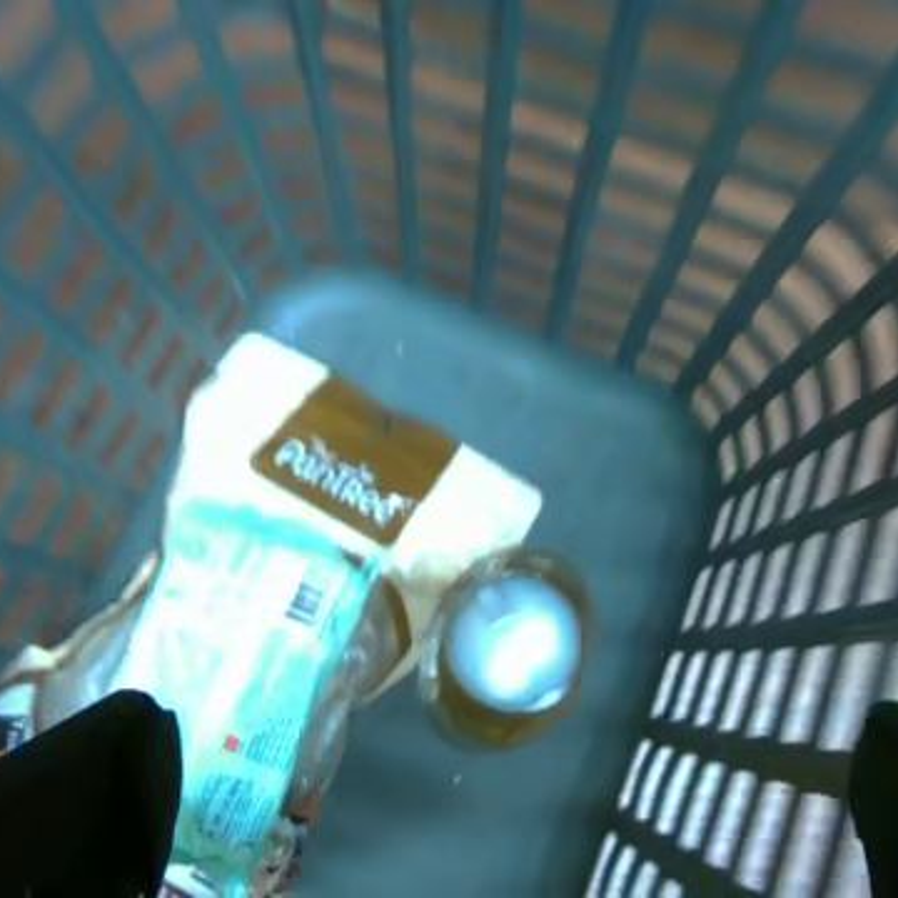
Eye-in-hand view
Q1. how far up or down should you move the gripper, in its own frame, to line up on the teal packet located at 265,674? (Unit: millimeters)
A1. It's 128 mm down.

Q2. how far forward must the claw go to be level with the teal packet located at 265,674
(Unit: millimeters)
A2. Looks like 155 mm.

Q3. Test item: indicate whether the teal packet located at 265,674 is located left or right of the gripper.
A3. left

